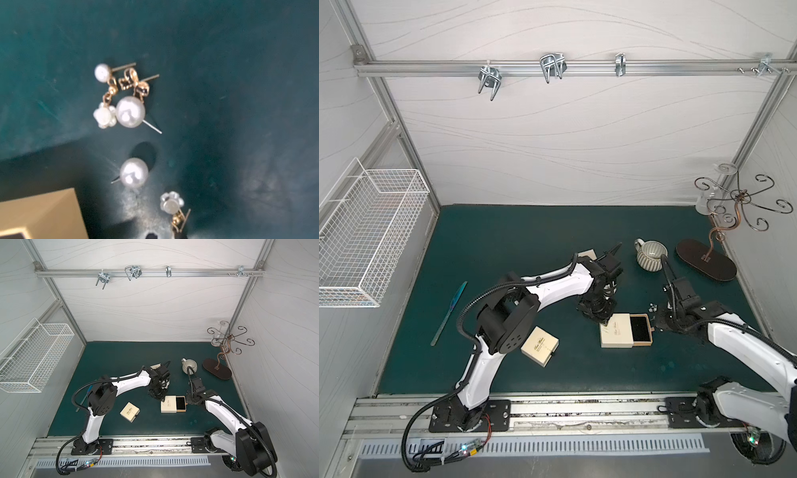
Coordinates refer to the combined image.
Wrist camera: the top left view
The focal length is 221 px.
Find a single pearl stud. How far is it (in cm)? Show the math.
Location: (134, 171)
Endpoints: (120, 169), (147, 176)
Span in the image = sqrt((147 - 120)**2 + (176 - 169)**2) = 28 px
Actual span ~ 1.6 cm
Distance = focal length * actual span / span in the image = 221 * 1.6 / 28 = 12.6 cm
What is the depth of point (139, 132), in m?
0.14
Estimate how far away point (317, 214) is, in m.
0.12
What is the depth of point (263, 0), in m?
0.12
